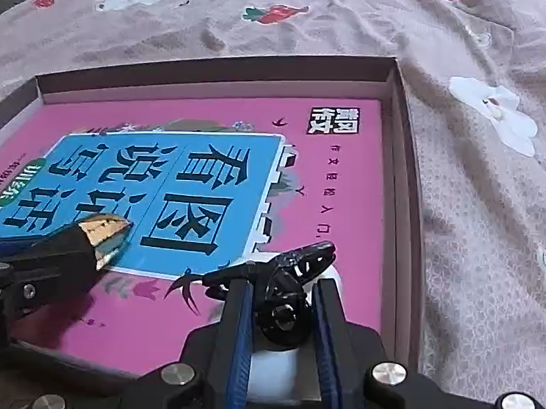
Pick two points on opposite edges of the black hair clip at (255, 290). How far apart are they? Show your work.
Physical size ≈ 2.3 cm
Opposite edges: (249, 261), (265, 336)
Size in the image = √((265 - 249)² + (336 - 261)²) = 77 px
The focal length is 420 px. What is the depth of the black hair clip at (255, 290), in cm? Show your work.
Depth = focal length × physical size / size in the image = 420 × 2.3 / 77 = 12.5 cm
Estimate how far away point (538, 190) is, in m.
0.198
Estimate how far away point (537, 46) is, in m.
0.311
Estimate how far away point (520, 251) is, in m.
0.170
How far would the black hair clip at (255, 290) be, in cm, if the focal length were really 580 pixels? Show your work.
Depth = focal length × physical size / size in the image = 580 × 2.3 / 77 = 17.3 cm
